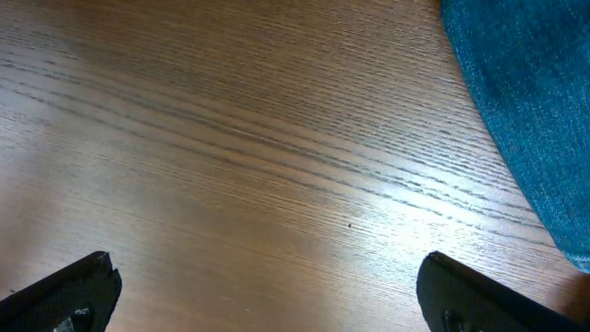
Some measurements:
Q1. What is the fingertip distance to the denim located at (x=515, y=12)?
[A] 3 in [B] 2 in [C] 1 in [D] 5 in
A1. D

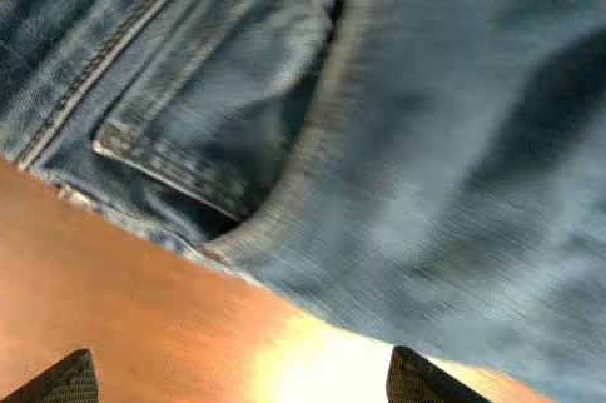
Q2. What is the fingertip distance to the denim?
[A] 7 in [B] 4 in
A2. B

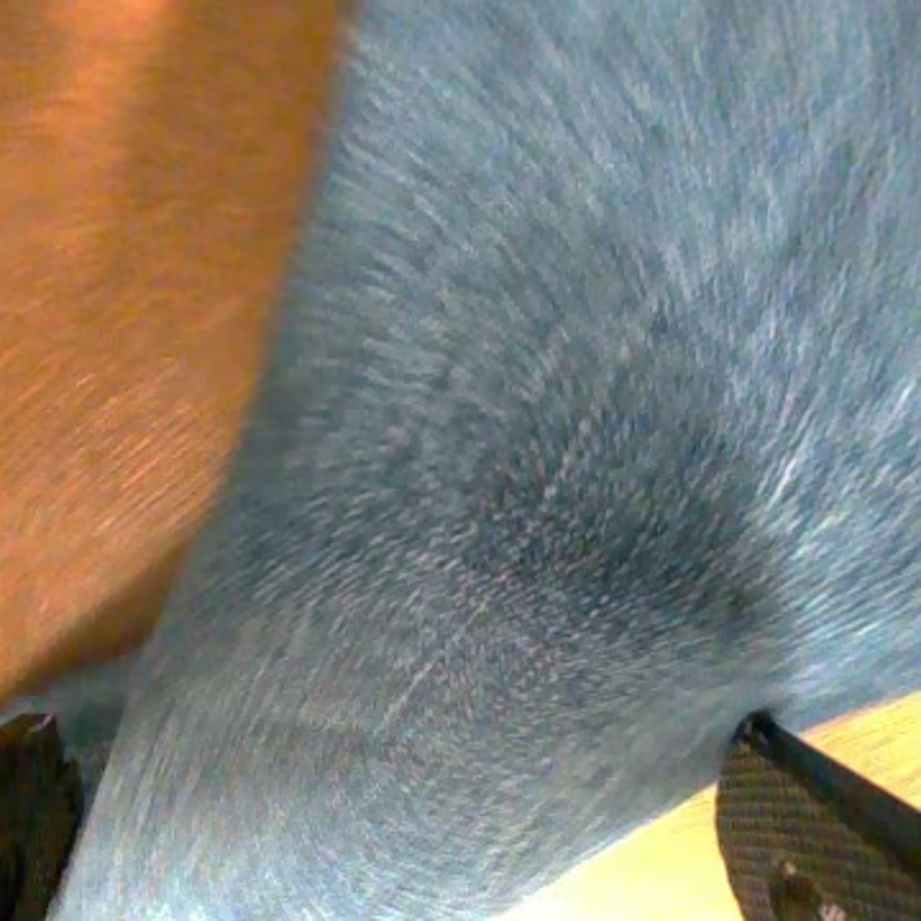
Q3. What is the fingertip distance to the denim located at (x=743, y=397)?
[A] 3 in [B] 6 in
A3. A

